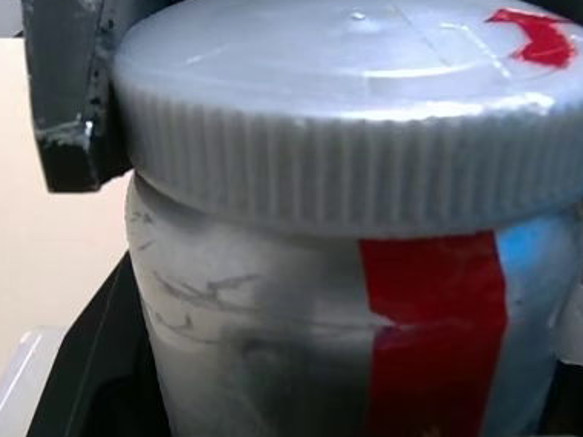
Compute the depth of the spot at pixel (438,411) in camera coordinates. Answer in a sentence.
It's 6.8 cm away.

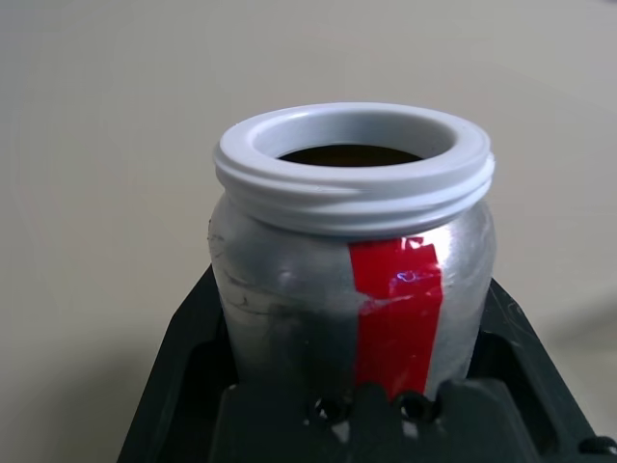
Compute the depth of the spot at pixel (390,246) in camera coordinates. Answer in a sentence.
It's 6.6 cm away.

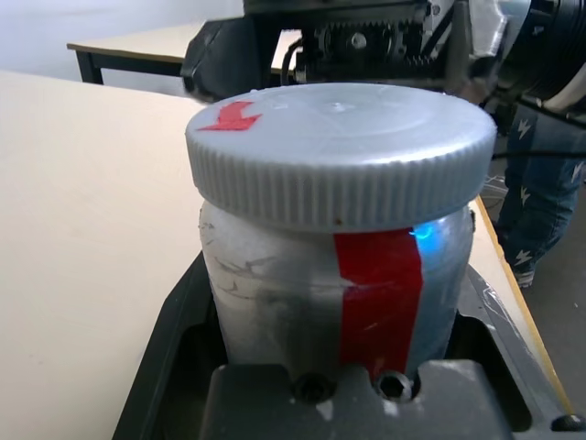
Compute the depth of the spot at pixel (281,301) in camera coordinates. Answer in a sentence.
It's 6.7 cm away.

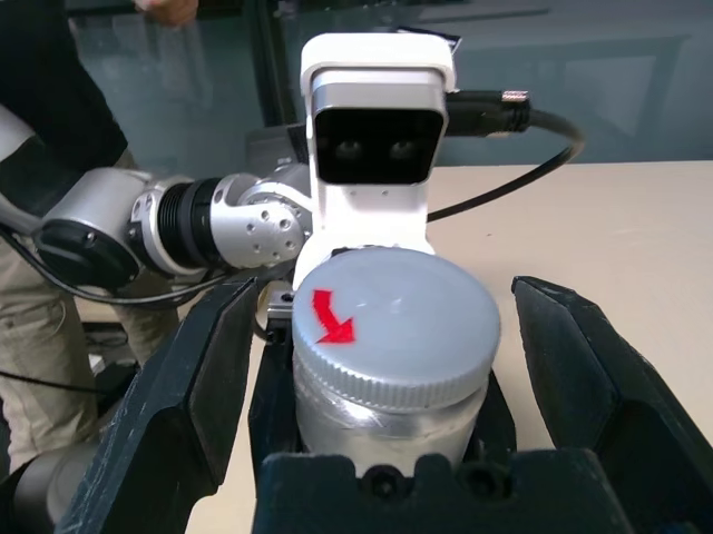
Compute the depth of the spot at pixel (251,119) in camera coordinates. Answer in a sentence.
It's 110.2 cm away.

